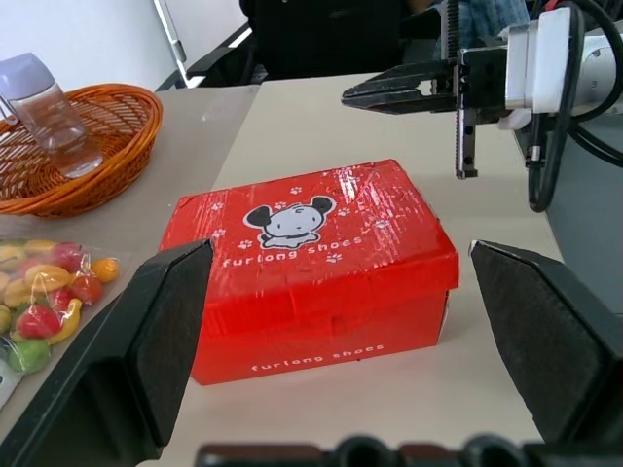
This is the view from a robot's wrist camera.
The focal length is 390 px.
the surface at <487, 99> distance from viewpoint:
0.22 m
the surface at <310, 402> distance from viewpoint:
0.26 m
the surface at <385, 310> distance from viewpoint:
0.24 m
